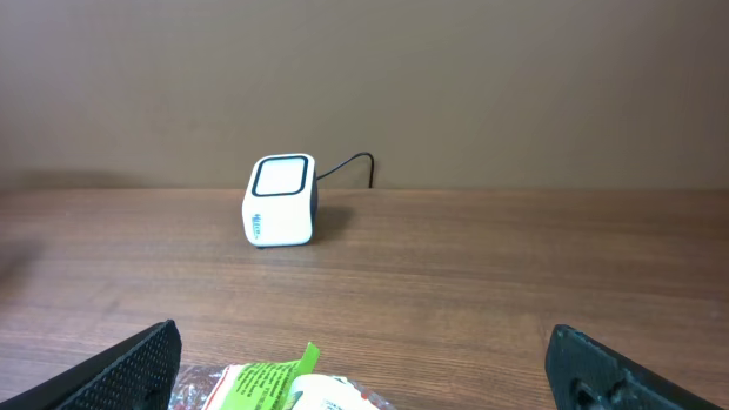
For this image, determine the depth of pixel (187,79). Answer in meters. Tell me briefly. The camera sees pixel (187,79) at a depth of 0.622 meters.
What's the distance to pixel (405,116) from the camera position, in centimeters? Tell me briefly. Pixel (405,116) lies at roughly 58.1 centimeters from the camera.
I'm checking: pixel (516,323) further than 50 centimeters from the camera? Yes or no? no
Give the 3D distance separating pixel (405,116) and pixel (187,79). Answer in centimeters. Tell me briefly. Taking depth into account, pixel (405,116) and pixel (187,79) are 36.3 centimeters apart.
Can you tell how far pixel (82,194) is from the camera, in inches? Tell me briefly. Seen from the camera, pixel (82,194) lies at a depth of 29.1 inches.
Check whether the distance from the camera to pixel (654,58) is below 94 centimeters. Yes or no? yes
